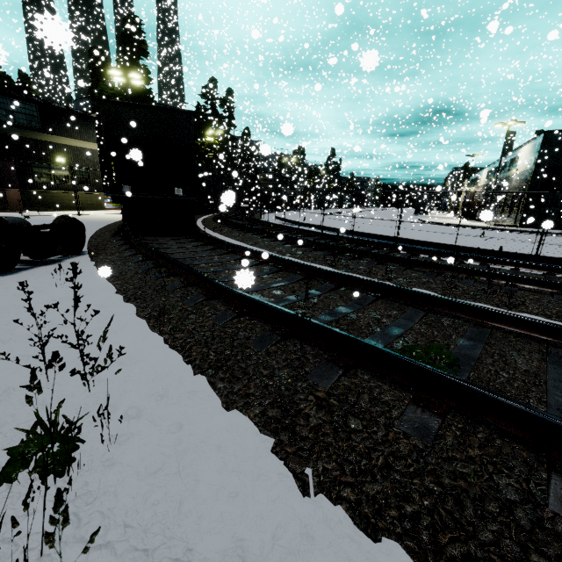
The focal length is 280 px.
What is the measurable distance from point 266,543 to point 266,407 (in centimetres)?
88

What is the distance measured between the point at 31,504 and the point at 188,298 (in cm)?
294

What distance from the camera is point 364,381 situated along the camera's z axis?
7.88ft

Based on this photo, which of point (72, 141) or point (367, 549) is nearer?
point (367, 549)

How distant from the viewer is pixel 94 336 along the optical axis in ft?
10.4

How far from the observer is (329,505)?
1.52m

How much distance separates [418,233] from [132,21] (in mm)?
36659

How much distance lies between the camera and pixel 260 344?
9.65ft

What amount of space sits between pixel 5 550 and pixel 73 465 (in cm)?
48

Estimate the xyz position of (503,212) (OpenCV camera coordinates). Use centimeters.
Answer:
(2472, -756, 3120)

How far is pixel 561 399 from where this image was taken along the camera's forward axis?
7.57ft

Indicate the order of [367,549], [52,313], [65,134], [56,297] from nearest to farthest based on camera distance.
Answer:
[367,549] < [52,313] < [56,297] < [65,134]

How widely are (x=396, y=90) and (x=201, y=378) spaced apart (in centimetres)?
1007

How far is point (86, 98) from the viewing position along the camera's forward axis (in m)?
36.8

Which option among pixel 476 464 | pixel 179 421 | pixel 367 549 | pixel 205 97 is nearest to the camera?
pixel 367 549

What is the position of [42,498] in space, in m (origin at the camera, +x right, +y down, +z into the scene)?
(-1.22, 1.11, 1.44)

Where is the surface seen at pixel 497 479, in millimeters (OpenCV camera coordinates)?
(1229, 1124, 1596)

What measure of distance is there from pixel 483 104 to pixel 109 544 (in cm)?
1415

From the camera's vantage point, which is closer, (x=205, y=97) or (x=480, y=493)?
(x=480, y=493)

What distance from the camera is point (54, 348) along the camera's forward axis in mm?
2912

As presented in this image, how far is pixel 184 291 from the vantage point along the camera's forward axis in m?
4.48

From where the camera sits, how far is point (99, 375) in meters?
2.51

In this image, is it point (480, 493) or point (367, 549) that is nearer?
point (367, 549)
